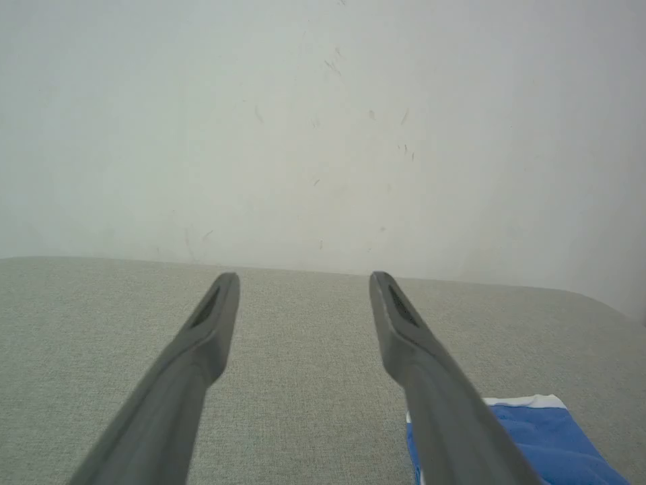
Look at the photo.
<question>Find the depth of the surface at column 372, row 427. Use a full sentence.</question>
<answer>The depth of the surface at column 372, row 427 is 268 mm.</answer>
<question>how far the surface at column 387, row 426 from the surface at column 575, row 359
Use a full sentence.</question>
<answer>The Euclidean distance from the surface at column 387, row 426 to the surface at column 575, row 359 measures 279 mm.</answer>
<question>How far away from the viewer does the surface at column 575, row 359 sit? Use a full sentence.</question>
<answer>The surface at column 575, row 359 sits 397 mm from the camera.</answer>
